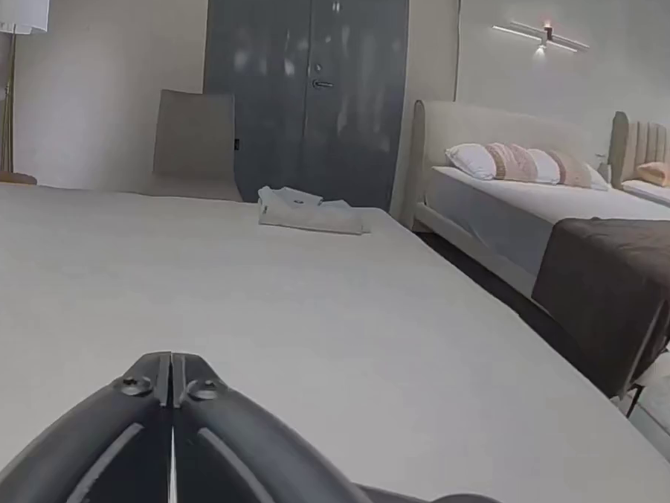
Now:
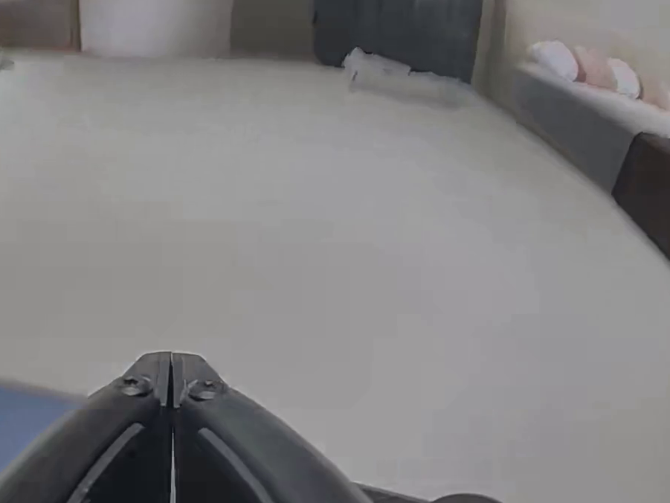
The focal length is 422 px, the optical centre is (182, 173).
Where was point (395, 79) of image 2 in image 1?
[305, 211]
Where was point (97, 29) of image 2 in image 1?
[27, 154]
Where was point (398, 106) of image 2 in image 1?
[306, 239]
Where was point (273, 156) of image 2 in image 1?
[173, 308]
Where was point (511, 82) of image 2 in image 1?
[432, 186]
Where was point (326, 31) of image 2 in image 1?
[249, 151]
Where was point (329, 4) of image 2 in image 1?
[254, 123]
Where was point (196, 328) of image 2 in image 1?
hidden
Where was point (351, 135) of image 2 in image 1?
[253, 278]
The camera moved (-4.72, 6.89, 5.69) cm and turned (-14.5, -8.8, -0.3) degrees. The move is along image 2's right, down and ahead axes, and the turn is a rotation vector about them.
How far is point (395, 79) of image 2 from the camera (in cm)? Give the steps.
In image 1: (305, 211)
Lens distortion: too large to triangulate
Depth ≈ 97.6 cm
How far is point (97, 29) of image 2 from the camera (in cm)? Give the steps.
In image 1: (27, 154)
Lens distortion: too large to triangulate
Depth ≈ 282.6 cm
